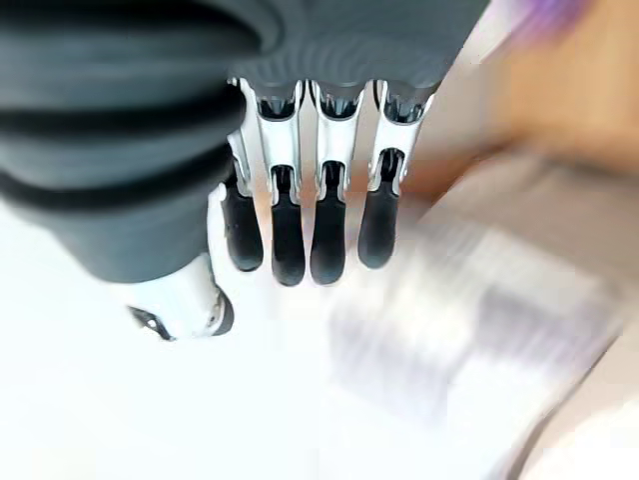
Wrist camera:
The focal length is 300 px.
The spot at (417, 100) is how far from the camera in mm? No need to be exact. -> 90 mm.
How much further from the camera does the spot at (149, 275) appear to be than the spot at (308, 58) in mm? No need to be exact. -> 60 mm.
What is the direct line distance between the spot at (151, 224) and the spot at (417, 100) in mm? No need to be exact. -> 83 mm.
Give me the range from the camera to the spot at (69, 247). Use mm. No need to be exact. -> 79 mm.
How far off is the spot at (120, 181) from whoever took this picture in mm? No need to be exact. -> 63 mm.
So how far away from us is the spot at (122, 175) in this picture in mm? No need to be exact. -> 62 mm.
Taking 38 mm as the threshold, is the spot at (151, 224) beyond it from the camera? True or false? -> True.
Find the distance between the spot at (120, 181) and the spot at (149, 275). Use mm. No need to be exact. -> 67 mm.
